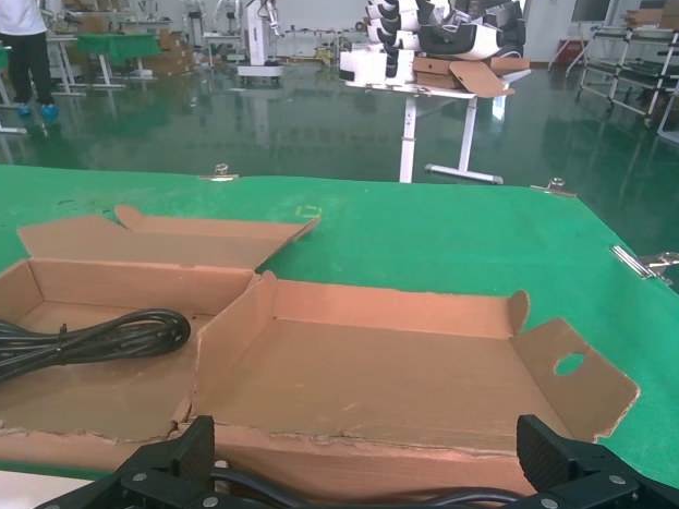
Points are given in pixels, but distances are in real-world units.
Measured point to point, the point at (x=95, y=77) and the point at (x=475, y=473) are 581.5 cm apart.
Measured point to point, the point at (x=427, y=364) and the point at (x=76, y=37) are 535.9 cm apart.
Measured point to point, the point at (x=288, y=426) and the point at (x=37, y=349) are 22.7 cm apart.
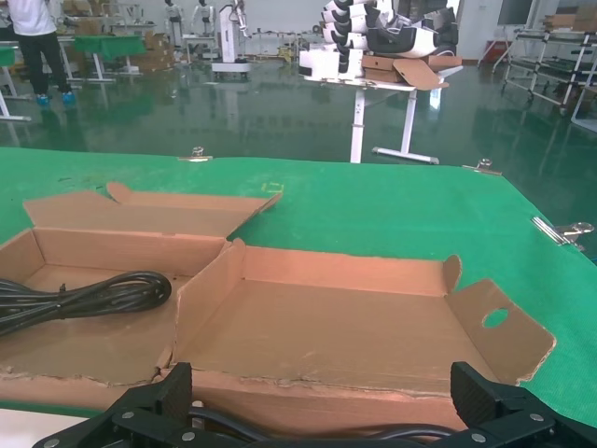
Measured point to point, the point at (x=548, y=393) and the point at (x=305, y=122) are 338.3 cm apart.
Measured point to point, the point at (x=1, y=204) and the point at (x=450, y=189) are 77.0 cm apart.
Measured point to point, the point at (x=48, y=420) and the point at (x=455, y=38) are 223.9 cm apart.
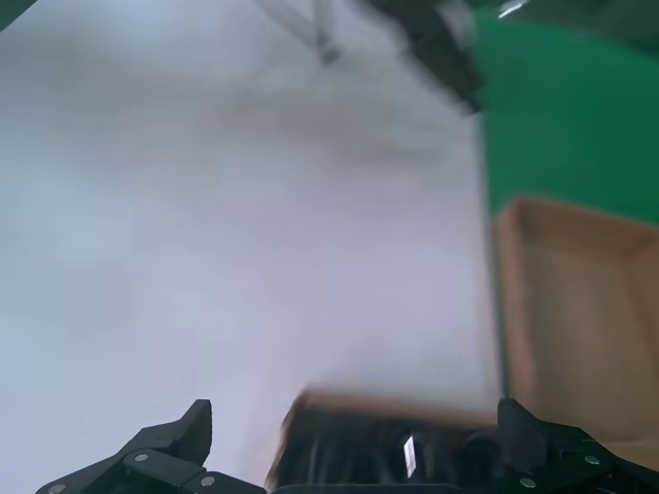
Measured point to point, the point at (x=94, y=147) and the point at (x=426, y=445) are 41.7 cm apart.
Measured point to point, the point at (x=196, y=347) and the point at (x=423, y=463) are 19.5 cm apart.
Measured point to point, the point at (x=113, y=318) and the point at (x=621, y=359) are 48.8 cm apart.
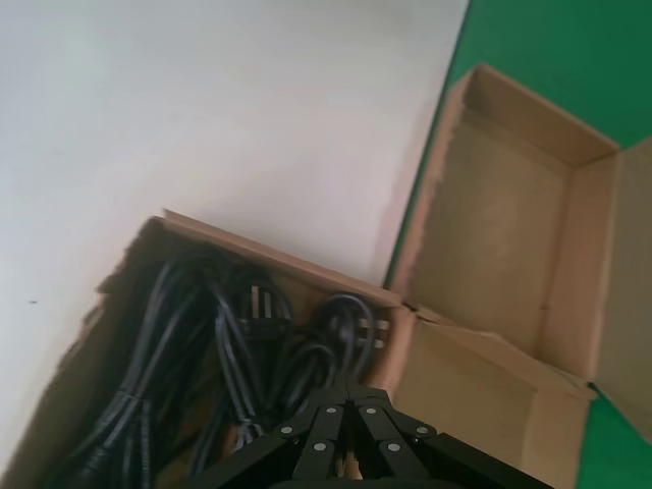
Measured point to point, the point at (x=211, y=319) and the point at (x=438, y=141) are 25.6 cm apart.
Measured point to point, the point at (x=357, y=204) and the point at (x=604, y=257) are 23.8 cm apart.
Measured point to point, the point at (x=287, y=45) and the point at (x=338, y=203) are 15.4 cm apart.
